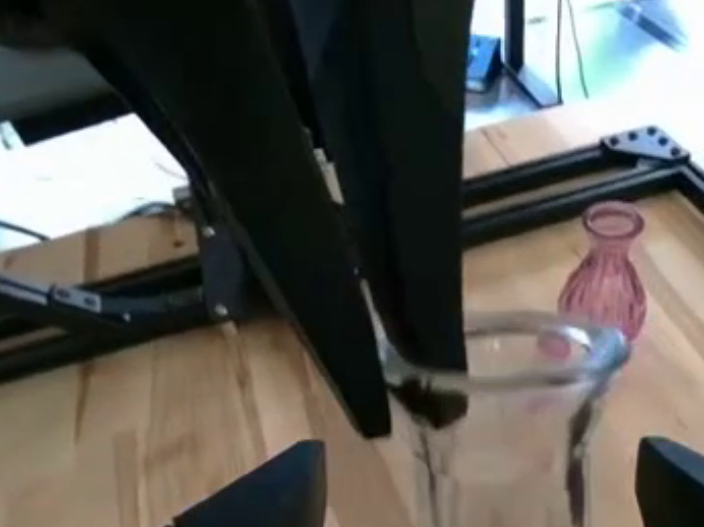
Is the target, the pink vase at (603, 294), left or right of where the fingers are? right
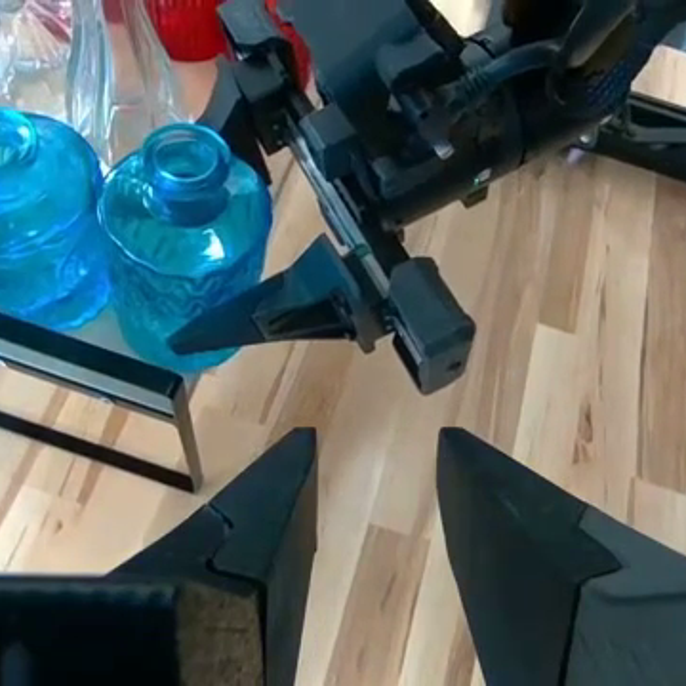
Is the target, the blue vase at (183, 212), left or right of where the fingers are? left
